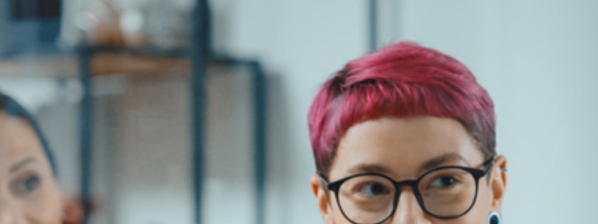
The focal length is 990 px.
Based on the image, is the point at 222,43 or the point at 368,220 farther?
the point at 222,43

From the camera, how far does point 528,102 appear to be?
111 centimetres

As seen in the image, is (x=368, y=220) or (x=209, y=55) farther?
(x=209, y=55)

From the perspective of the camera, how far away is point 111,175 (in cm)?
119

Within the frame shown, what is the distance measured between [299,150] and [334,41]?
0.15 metres

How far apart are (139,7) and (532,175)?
506mm

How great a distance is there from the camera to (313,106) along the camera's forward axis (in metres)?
1.12

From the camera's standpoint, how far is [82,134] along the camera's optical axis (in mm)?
1180

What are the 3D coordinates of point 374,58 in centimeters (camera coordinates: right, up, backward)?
(8, 6, -109)

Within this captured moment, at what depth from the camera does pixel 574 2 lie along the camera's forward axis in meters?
1.12

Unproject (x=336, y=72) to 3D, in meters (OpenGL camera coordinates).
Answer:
(0.04, 0.05, -1.14)

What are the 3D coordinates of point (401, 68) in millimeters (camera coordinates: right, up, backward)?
(110, 46, -1055)

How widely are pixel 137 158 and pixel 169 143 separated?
43 mm

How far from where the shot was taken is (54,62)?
1.20 m

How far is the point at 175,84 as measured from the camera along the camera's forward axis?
122cm

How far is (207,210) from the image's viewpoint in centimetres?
123

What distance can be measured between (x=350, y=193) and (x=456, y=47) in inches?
9.1

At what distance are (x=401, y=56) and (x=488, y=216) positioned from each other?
0.20 meters

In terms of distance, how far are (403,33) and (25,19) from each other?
46 centimetres

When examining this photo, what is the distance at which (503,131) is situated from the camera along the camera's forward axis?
3.60 ft
